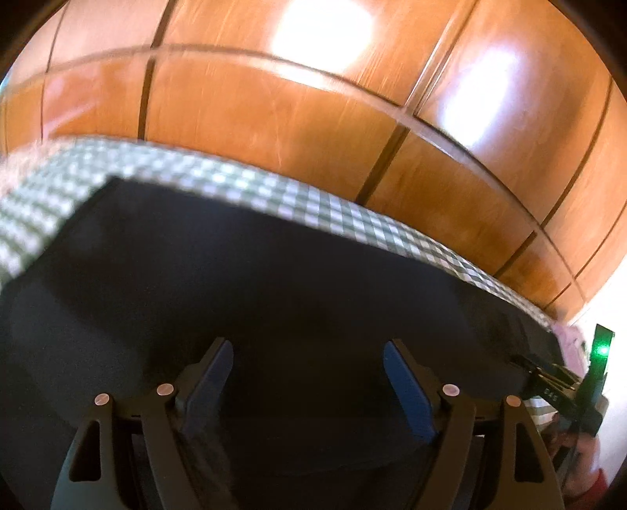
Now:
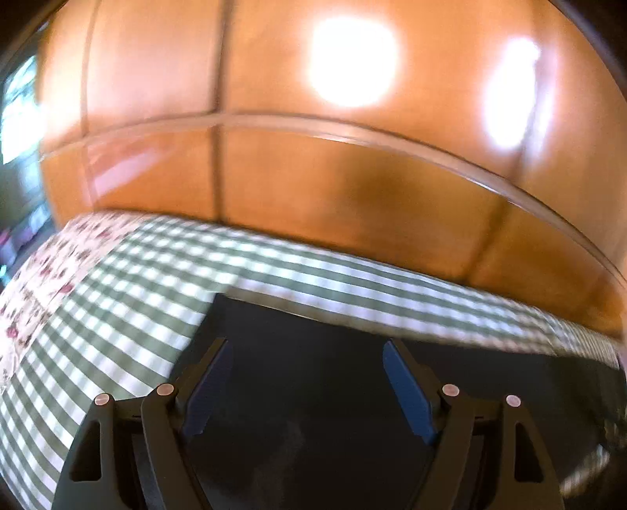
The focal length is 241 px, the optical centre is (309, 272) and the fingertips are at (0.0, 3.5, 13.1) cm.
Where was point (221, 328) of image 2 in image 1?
[107, 208]
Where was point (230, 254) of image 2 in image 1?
[137, 157]
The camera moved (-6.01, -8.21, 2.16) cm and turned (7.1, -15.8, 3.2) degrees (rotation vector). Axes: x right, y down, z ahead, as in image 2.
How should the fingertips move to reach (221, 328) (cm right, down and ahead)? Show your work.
In image 1: (107, 208)
Lens distortion: too large to triangulate
Depth by eye ≈ 19.7 cm
Right of the camera ≈ -7.7 cm
Down from the camera ≈ 4.9 cm
Offset = (right, down, depth) - fingertips = (-7.7, 4.9, 19.7) - (0.0, 3.5, 13.1) = (-7.7, 1.4, 6.6) cm
If I closed now, would that point be between the fingertips? no
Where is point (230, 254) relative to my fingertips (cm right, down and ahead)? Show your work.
In image 1: (137, 157)
Lens distortion: too large to triangulate
Depth by eye ≈ 28.1 cm
Right of the camera ≈ -9.6 cm
Down from the camera ≈ -2.2 cm
Offset = (right, down, depth) - fingertips = (-9.6, -2.2, 28.1) - (0.0, 3.5, 13.1) = (-9.6, -5.7, 15.0) cm
If I closed now, would that point be between the fingertips? no
